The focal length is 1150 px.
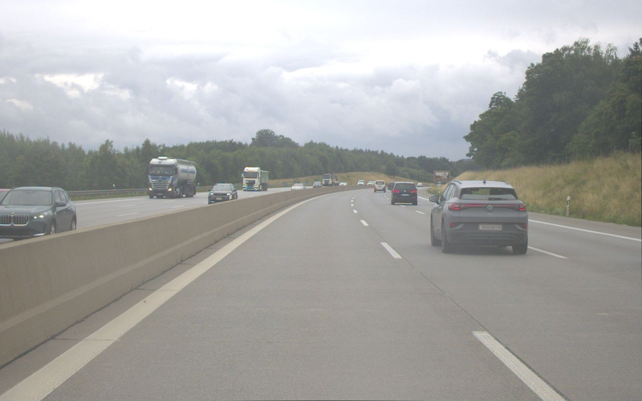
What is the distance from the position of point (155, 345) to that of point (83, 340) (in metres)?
0.70

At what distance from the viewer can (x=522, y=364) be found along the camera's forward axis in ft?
32.2

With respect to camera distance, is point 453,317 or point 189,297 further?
point 189,297

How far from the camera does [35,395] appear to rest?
8100mm

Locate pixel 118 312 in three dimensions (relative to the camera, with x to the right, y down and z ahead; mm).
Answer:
(-2297, 1325, 13108)

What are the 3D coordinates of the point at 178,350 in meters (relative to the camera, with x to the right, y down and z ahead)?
(-1.26, 1.36, 10.23)

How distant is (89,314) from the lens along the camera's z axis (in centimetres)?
1219

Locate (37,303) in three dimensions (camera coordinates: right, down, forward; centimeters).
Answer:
(-255, 97, 1039)

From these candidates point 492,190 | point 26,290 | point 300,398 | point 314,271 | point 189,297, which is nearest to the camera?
point 300,398

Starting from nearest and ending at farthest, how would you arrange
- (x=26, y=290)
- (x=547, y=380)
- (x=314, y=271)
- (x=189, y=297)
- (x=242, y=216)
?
(x=547, y=380) < (x=26, y=290) < (x=189, y=297) < (x=314, y=271) < (x=242, y=216)

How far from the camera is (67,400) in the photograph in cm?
789

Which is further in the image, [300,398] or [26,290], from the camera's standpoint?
[26,290]

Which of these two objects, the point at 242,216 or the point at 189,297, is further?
the point at 242,216

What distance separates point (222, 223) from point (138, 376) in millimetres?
19400

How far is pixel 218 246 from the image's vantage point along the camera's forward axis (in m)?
26.0

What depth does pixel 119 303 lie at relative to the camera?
1393cm

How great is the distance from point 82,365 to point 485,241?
566 inches

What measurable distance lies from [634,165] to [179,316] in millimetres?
66350

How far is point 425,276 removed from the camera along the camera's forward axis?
61.4 ft

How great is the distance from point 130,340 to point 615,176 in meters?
68.4

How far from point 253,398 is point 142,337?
323 cm

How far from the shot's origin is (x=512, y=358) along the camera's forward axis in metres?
10.1

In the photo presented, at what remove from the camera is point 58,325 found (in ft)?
35.6
